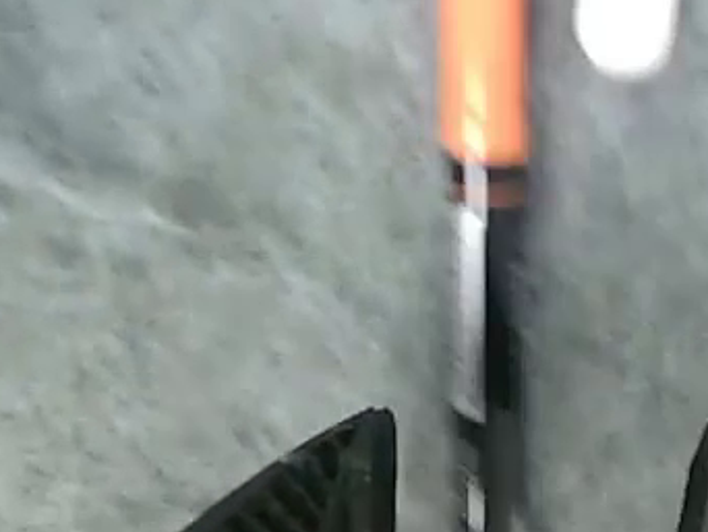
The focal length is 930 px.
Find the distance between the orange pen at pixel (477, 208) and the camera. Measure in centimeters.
About 12.5 centimetres.

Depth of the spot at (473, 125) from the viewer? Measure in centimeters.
About 12.2 centimetres.

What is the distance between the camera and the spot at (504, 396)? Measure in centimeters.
About 13.0 centimetres.

